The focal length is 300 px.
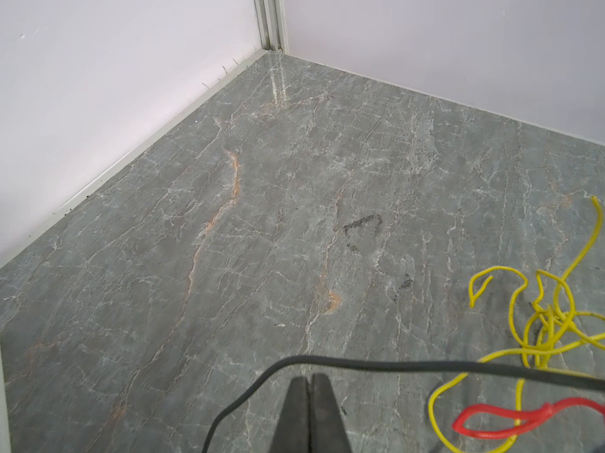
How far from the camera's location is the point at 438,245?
0.907ft

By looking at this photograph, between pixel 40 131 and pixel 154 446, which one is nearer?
pixel 154 446

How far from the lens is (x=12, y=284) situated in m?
0.29

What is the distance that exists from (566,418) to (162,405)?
0.28 metres

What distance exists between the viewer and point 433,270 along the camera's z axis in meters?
0.26

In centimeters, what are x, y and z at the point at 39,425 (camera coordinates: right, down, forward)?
(-19.6, 13.8, 22.2)

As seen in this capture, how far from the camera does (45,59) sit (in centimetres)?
30.4

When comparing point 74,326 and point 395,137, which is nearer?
point 74,326

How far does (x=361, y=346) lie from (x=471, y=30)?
1.294ft

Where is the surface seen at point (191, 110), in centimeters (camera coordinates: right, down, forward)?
(-16.0, -15.6, 42.9)

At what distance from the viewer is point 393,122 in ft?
1.24

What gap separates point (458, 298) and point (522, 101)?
0.31m

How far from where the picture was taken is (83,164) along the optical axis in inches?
14.52

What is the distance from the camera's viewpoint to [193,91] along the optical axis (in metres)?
0.46

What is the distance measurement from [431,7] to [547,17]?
5.13 inches

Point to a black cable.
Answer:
[379, 367]

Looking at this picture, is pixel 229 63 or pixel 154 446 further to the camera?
pixel 229 63

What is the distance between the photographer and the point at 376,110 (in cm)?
39.3
